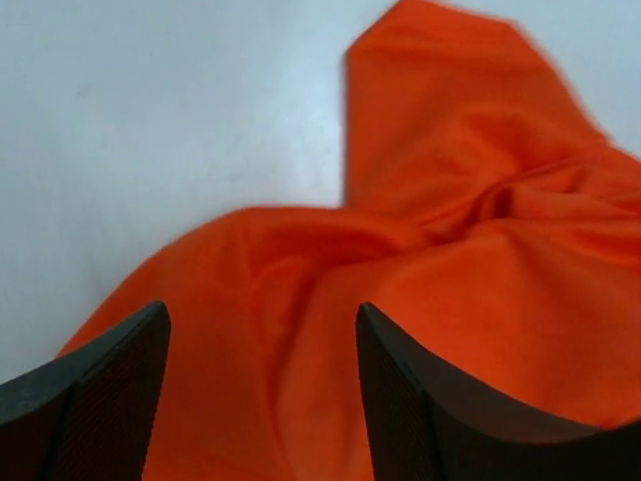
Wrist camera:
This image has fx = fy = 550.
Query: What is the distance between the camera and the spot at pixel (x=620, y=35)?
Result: 0.306 m
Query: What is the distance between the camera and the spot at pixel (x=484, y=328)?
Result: 0.253 m
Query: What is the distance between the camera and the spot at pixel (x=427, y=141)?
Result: 0.272 m
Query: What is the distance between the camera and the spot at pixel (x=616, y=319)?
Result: 0.243 m
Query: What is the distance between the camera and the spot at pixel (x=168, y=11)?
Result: 0.264 m
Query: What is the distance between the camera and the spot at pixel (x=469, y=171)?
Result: 0.271 m
